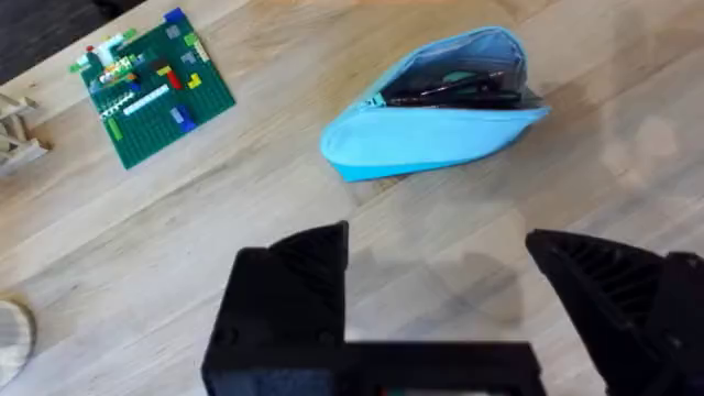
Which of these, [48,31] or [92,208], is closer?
[92,208]

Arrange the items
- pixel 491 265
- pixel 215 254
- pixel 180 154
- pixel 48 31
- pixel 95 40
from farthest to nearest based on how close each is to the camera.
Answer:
1. pixel 48 31
2. pixel 95 40
3. pixel 180 154
4. pixel 215 254
5. pixel 491 265

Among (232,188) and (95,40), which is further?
(95,40)

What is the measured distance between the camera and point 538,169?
1.470 ft

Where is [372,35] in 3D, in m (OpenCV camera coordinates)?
(0.030, -0.210, 0.505)

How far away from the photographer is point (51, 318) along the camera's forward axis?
0.474m

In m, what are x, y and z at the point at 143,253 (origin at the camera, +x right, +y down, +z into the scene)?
(-0.245, 0.061, 0.478)

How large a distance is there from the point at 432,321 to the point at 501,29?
0.985ft

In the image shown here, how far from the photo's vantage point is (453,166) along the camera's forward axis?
18.07 inches

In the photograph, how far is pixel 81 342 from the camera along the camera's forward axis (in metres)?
0.464

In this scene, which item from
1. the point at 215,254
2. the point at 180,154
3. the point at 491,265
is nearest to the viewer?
the point at 491,265

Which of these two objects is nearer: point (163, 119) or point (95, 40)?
point (163, 119)

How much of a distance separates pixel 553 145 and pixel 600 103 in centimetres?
7.3

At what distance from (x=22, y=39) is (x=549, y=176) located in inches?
77.46

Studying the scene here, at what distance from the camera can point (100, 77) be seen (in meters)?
0.480

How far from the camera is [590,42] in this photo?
0.472m

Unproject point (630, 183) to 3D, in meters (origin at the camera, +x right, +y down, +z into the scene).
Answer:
(0.305, -0.021, 0.434)

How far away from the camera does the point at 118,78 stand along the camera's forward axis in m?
0.489

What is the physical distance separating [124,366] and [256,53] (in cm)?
40.6

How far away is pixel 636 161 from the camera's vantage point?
438 millimetres

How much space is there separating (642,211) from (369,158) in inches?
11.69

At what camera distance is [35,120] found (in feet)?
1.752

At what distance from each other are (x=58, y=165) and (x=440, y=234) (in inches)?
19.18
